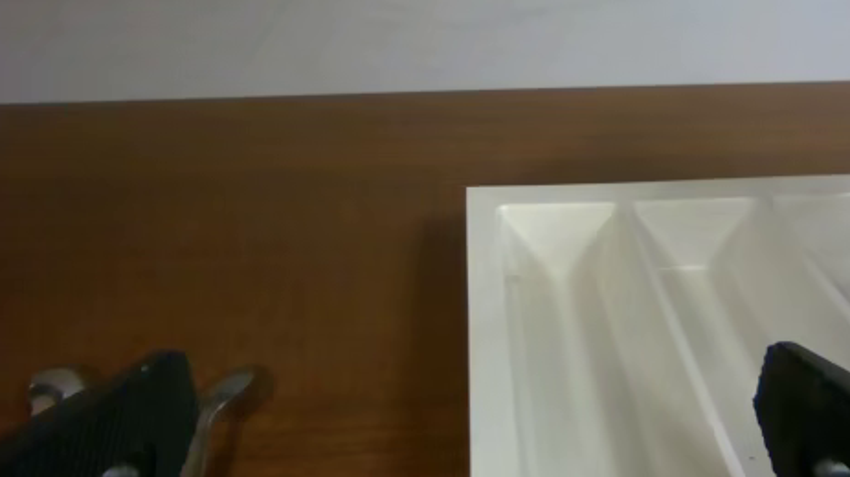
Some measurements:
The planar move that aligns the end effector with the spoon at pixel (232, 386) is 0.124 m to the left and 0.156 m down.
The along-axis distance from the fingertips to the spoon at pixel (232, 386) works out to 0.146 m.
